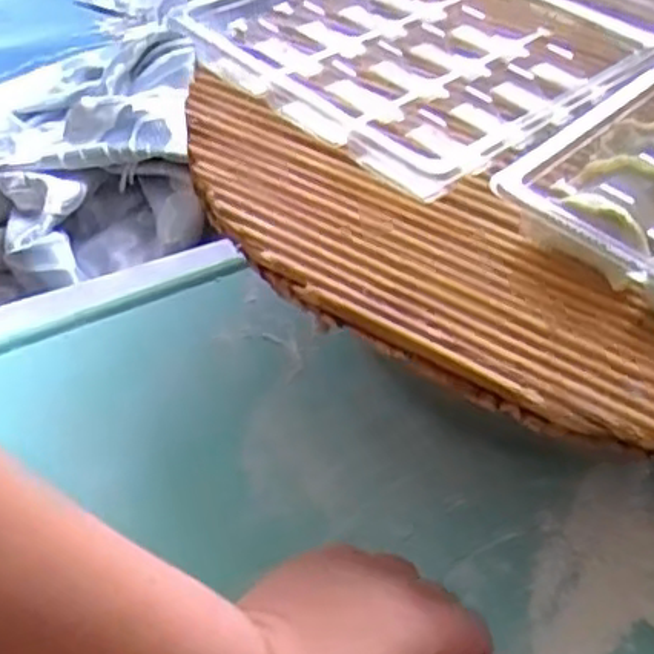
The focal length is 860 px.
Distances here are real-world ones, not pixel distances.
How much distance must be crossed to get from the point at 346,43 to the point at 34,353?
0.257 meters

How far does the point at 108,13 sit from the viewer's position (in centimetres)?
109.6

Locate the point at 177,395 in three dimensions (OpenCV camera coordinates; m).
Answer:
(-0.083, 0.038, 0.475)

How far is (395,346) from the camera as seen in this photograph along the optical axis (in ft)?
1.195

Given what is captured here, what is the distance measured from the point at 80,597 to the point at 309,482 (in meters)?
0.202

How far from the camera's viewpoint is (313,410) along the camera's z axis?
0.478m

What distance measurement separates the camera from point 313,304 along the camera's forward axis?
0.378 m

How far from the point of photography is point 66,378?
480 millimetres

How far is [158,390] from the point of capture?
476 millimetres

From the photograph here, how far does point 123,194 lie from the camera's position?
709 mm

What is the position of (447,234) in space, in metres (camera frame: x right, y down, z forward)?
(0.057, -0.044, 0.409)

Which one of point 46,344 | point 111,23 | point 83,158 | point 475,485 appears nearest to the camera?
point 475,485

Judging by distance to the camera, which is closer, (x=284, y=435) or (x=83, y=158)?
(x=284, y=435)

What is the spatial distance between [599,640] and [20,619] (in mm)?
262

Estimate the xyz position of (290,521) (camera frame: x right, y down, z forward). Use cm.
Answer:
(-1.8, 9.6, 42.9)

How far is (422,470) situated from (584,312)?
0.127 m

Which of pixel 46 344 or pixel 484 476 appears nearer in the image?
pixel 484 476

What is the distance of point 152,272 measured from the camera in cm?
55.2

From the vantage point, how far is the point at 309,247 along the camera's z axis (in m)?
0.401

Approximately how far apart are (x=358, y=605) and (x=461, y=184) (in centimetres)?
20.6

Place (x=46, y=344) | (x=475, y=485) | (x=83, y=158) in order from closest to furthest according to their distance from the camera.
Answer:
(x=475, y=485)
(x=46, y=344)
(x=83, y=158)

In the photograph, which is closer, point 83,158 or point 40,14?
point 83,158

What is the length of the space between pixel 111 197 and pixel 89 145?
0.151 ft
